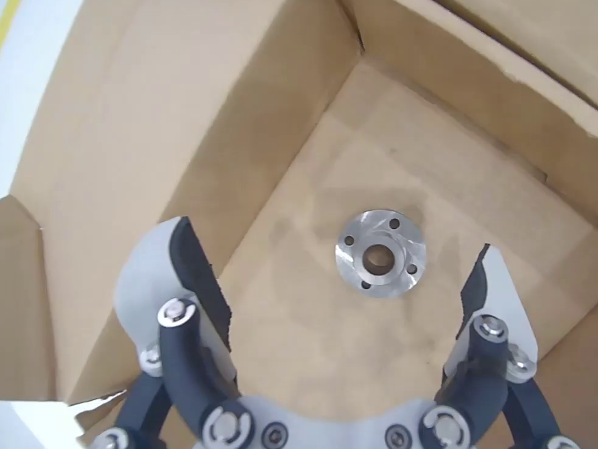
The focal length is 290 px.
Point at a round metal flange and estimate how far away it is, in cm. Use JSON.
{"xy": [379, 249], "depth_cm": 17.4}
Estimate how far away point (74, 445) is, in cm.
28.9
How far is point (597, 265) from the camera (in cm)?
16.1
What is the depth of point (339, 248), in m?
0.188
